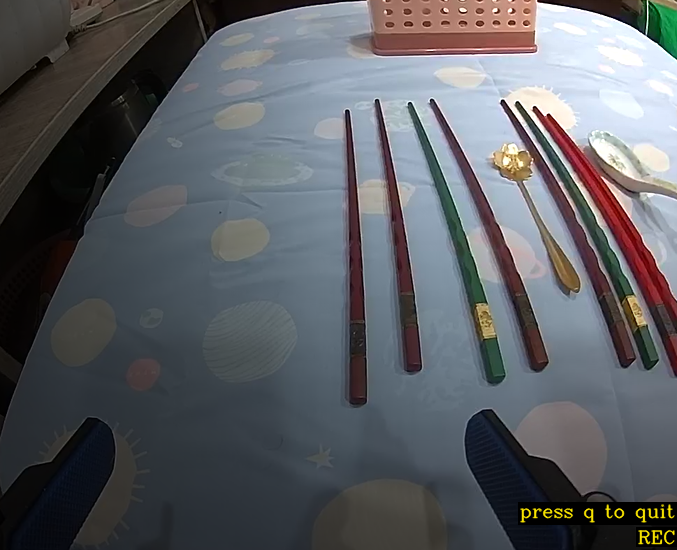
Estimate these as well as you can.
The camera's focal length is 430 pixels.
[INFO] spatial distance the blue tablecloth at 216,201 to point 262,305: 9.7 centimeters
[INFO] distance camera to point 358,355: 19.3 centimeters
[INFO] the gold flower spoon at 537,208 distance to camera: 24.3 centimeters
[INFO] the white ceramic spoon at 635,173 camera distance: 25.4 centimeters
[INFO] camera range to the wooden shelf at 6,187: 22.2 centimeters
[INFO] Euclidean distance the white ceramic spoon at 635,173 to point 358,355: 24.5 centimeters
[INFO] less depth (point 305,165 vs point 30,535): point 30,535
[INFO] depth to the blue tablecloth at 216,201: 27.6 centimeters
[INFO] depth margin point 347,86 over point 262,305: 14.5 centimeters
